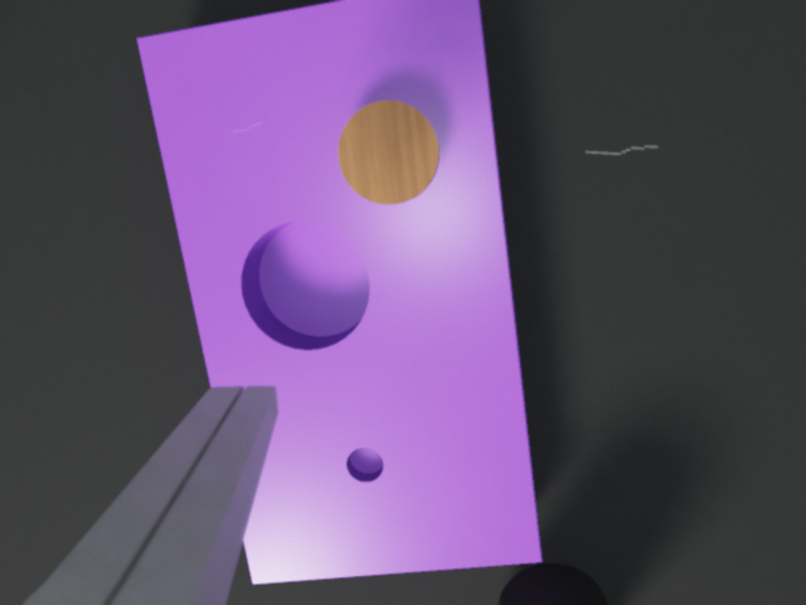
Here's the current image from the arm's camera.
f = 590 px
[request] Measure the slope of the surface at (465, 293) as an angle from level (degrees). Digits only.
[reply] 0
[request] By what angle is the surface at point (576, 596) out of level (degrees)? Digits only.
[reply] 88
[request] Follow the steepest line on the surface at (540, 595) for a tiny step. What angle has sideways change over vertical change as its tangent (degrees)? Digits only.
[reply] 2
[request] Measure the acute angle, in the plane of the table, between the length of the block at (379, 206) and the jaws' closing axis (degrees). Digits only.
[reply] 82
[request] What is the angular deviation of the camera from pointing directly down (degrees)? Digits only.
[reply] 12
